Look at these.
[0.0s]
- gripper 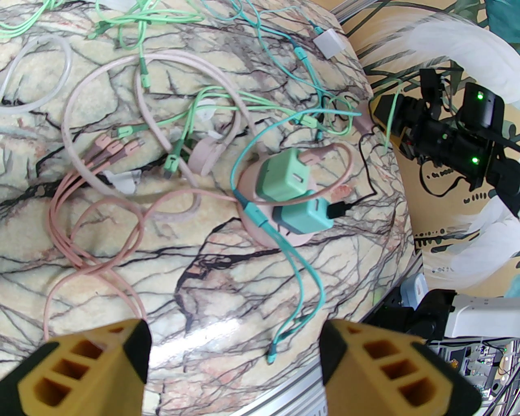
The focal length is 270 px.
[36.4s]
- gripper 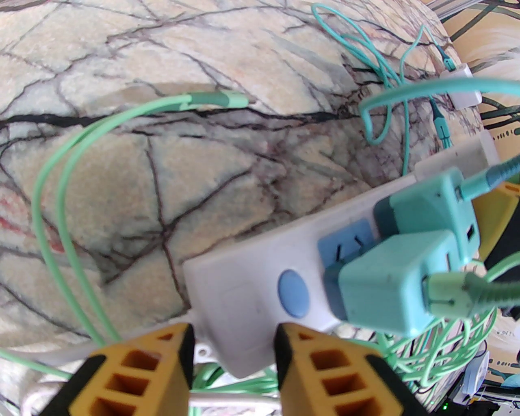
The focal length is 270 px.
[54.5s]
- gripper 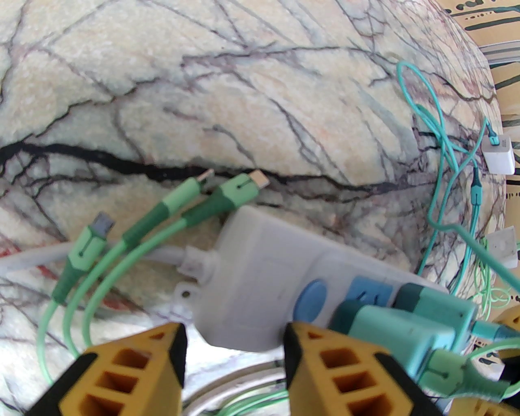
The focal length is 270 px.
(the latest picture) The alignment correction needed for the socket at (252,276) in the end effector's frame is 1 centimeter right and 2 centimeters up.
